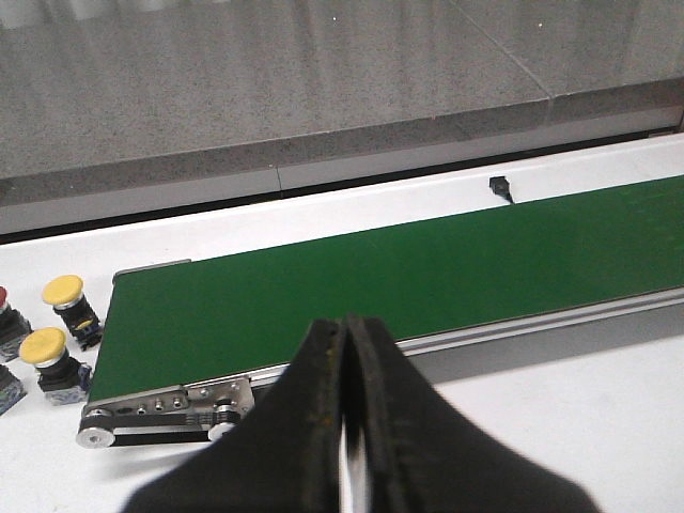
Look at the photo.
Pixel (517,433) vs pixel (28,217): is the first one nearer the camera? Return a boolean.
True
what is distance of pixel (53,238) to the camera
70.0 centimeters
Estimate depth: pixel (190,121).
71.6 centimeters
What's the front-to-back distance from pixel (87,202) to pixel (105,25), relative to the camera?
38.6 centimeters
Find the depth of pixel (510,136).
72.2 centimeters
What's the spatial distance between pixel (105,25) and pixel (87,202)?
56.4 centimeters
